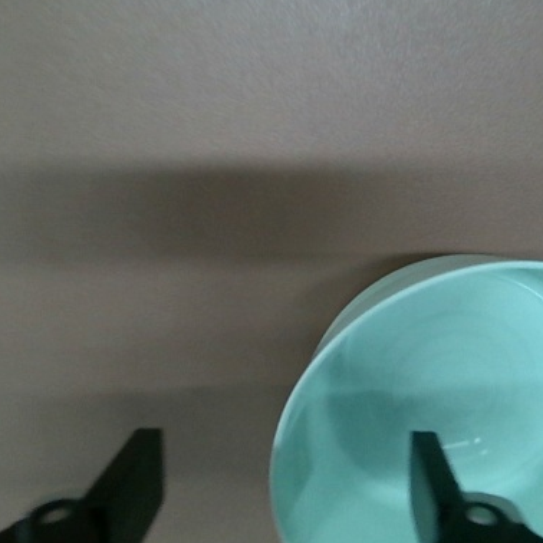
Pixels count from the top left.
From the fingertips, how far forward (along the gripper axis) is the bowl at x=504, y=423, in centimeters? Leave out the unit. 3.4
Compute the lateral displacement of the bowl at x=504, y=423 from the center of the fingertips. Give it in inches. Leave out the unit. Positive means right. +3.0
